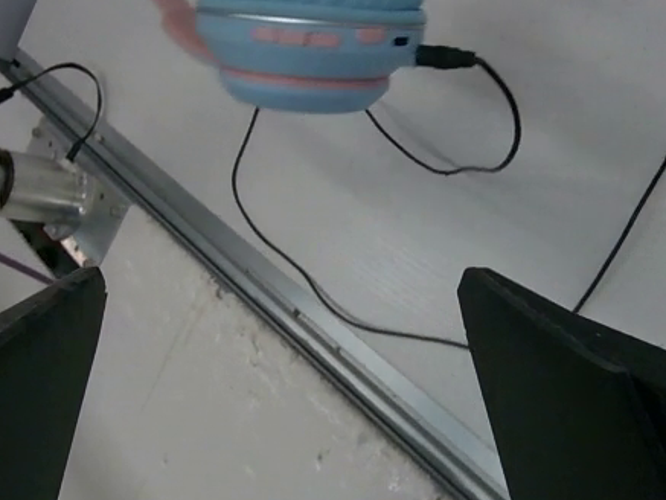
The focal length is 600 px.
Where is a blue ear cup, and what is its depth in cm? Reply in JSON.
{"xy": [305, 35], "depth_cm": 19.6}
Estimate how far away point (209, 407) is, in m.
0.469
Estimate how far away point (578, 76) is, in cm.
35.2
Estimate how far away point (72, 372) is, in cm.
12.7
